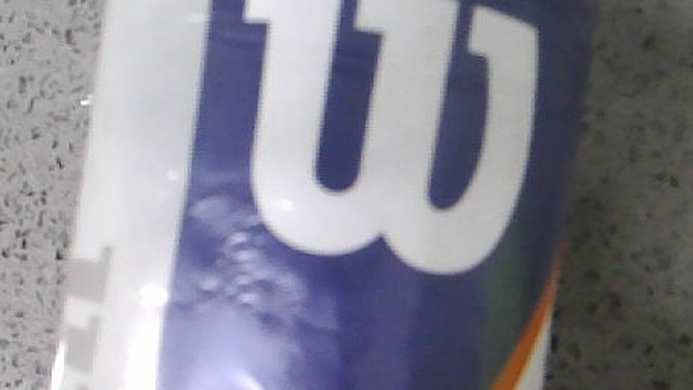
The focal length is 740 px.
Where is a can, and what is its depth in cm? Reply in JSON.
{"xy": [296, 386], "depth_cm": 7.7}
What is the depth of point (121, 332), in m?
0.08
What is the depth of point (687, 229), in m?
0.13
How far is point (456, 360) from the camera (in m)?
0.08
